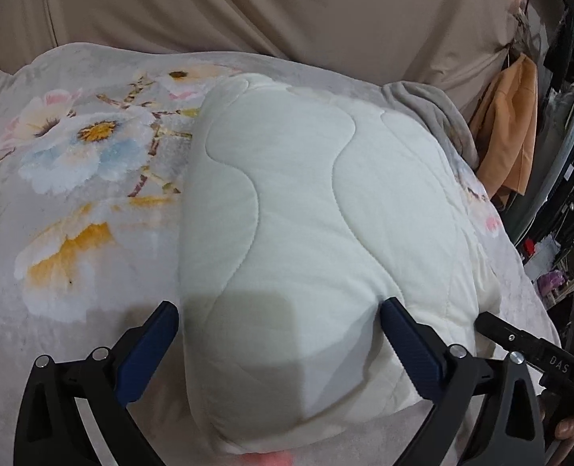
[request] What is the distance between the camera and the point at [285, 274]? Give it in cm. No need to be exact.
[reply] About 10 centimetres.
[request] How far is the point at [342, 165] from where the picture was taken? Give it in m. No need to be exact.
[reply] About 0.13 metres.
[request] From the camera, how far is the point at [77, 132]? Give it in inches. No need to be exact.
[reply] I'd estimate 10 inches.
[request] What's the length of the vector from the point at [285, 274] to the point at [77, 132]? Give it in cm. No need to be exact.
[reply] About 38 centimetres apart.
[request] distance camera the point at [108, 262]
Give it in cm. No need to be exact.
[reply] 16 centimetres, roughly.
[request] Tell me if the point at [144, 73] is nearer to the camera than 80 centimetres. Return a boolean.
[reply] True
